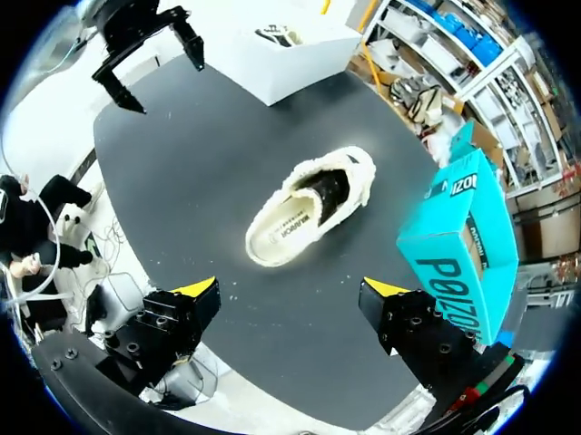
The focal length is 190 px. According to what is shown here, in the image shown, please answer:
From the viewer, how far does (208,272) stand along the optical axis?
274 mm

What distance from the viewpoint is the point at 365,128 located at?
383mm

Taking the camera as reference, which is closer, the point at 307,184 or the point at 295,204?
the point at 307,184

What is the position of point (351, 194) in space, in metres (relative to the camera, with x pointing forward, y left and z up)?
(0.243, -0.081, 0.027)

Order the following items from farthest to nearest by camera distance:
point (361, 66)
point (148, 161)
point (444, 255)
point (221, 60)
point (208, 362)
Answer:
point (361, 66) → point (208, 362) → point (221, 60) → point (148, 161) → point (444, 255)

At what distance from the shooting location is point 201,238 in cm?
28.2

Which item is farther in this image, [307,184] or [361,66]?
[361,66]

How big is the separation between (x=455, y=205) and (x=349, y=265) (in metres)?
0.216

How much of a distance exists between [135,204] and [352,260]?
40.9 centimetres

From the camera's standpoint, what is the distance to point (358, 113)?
1.279 ft

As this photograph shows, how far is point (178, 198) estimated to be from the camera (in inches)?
11.29

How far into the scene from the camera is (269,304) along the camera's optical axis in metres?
0.279

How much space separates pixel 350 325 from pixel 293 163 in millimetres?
311

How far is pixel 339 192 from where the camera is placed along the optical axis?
10.60 inches

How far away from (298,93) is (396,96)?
4.920ft

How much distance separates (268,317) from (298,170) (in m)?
0.227

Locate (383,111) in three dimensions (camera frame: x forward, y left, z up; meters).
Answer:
(0.411, -0.247, 0.272)

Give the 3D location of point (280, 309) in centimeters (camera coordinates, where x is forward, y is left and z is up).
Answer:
(28.0, 1.6, -15.2)

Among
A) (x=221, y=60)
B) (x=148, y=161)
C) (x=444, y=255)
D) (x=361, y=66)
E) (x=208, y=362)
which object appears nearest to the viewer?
(x=444, y=255)

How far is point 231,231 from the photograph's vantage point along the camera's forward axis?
0.292 m

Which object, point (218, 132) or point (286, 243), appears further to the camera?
point (218, 132)

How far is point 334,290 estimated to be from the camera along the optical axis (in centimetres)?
29.9

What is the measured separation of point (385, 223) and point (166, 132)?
474 mm
